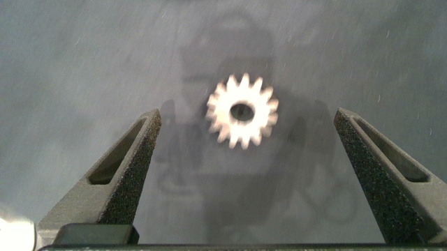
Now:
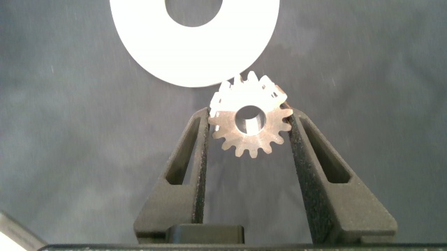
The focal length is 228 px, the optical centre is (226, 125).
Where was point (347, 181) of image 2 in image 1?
on the gripper
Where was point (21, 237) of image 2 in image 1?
out of view
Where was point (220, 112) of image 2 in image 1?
moved
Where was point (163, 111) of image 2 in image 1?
[141, 33]
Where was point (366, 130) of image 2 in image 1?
[433, 60]
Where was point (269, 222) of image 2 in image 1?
[286, 185]
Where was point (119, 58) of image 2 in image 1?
out of view
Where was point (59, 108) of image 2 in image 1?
out of view
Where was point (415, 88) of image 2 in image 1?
out of view
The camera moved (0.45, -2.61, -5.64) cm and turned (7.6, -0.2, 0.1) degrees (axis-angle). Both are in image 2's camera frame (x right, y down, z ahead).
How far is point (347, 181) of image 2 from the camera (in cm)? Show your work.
Same point in image 1: it moves with the camera, so can't triangulate
Depth ≈ 7.8 cm
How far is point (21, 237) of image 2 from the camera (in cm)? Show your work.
Same point in image 1: out of view, so can't triangulate
Depth ≈ 23.8 cm
